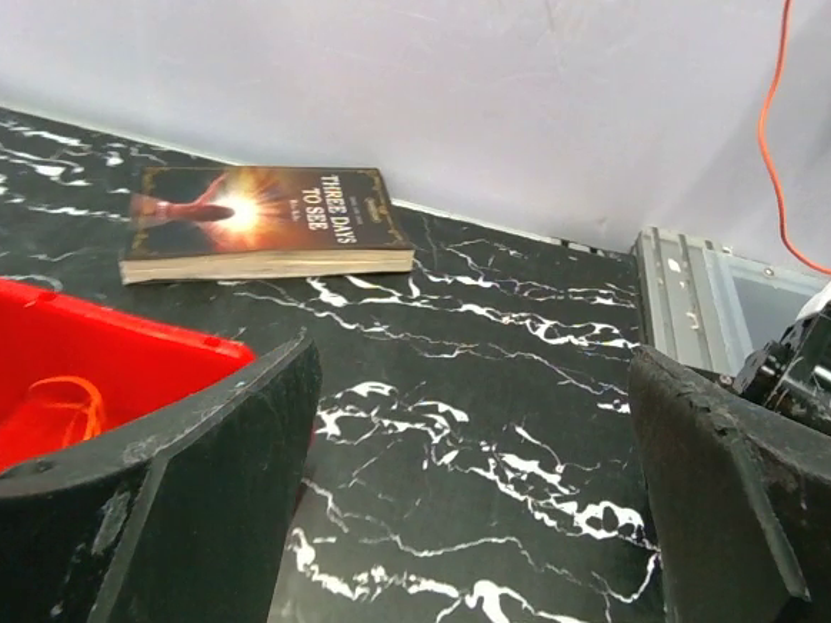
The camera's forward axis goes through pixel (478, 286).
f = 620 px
Prompt: Find the displacement vector from the gripper fingertips to the book, in inches, with components along the camera axes, x right, y down, z forward.
Response: (-7.6, -2.7, 13.3)

